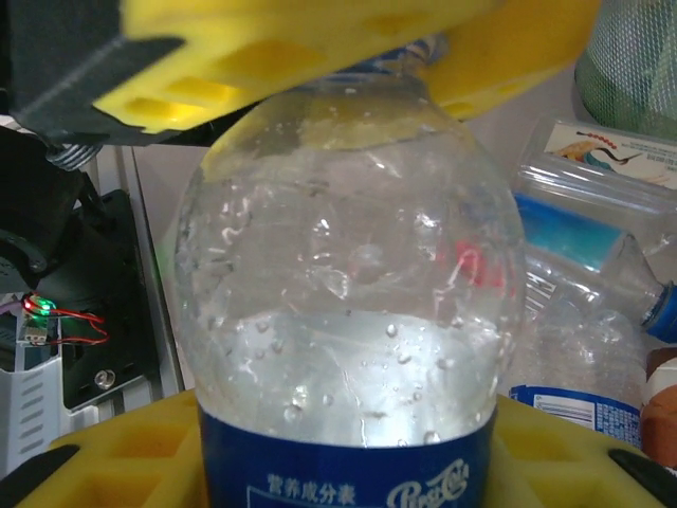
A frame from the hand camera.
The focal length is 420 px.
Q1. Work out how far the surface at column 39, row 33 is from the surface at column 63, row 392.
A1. 33.1 centimeters

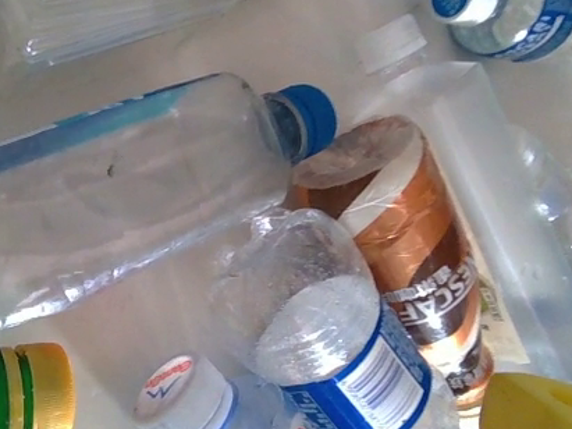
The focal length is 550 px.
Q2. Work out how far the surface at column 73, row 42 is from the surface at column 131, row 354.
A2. 11.6 centimeters

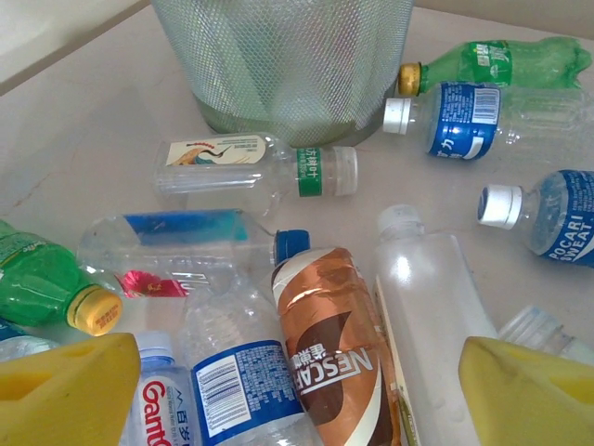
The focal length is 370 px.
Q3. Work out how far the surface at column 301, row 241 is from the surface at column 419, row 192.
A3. 12.8 centimeters

